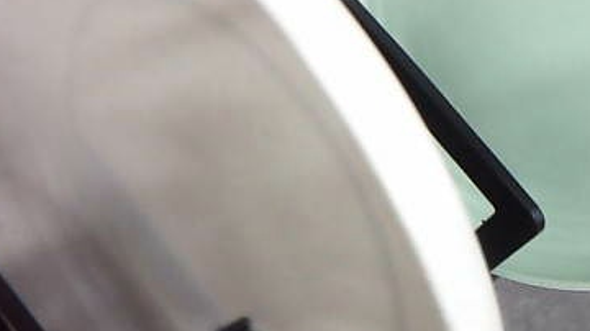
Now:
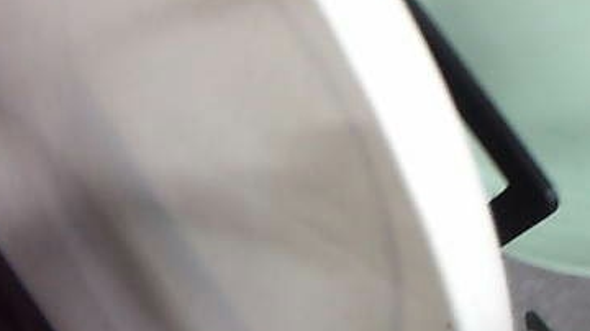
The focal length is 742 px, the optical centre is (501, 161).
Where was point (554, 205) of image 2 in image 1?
[541, 225]
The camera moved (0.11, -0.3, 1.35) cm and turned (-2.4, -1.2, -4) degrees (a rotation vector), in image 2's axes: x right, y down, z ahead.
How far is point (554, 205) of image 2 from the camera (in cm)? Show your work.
Match in image 1: (541, 225)
Lens distortion: small
Corrected for the turn = (541, 225) rotated by (2.4, 1.2, 4) degrees = (553, 197)
Parallax in y = 197 - 205 = -8 px, too small to triangulate
Depth by eye ≈ 23.7 cm
